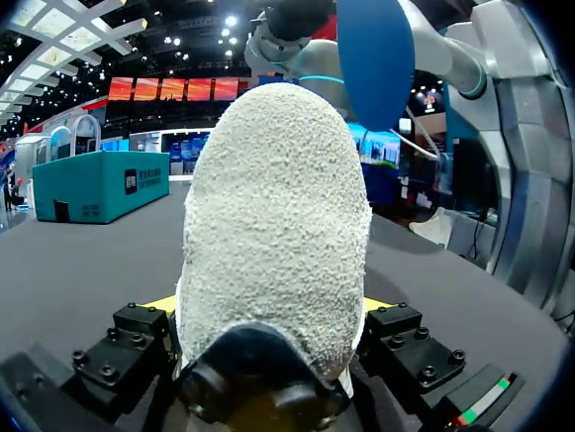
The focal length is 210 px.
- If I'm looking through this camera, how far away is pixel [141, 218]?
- Approximately 34.5 cm
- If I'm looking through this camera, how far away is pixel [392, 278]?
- Approximately 20.0 cm
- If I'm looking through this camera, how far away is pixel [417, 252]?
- Approximately 27.5 cm
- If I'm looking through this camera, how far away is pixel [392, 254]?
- Approximately 26.7 cm
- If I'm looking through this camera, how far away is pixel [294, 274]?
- Approximately 5.3 cm
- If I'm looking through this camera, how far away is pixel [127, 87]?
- Approximately 363.3 cm
